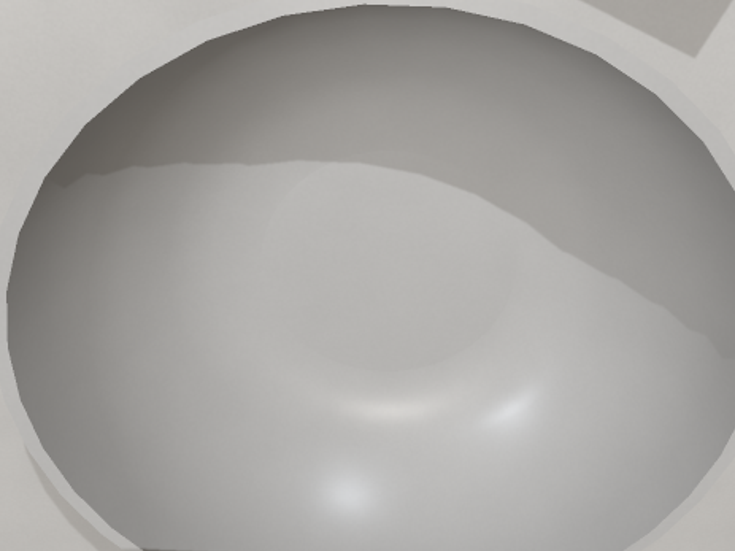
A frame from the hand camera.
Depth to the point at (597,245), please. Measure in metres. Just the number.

0.191

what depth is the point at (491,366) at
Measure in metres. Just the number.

0.214

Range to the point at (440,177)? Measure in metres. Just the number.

0.190

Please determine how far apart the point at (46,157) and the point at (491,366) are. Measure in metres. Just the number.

0.113

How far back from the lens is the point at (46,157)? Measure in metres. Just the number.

0.145

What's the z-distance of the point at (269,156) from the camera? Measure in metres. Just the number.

0.187

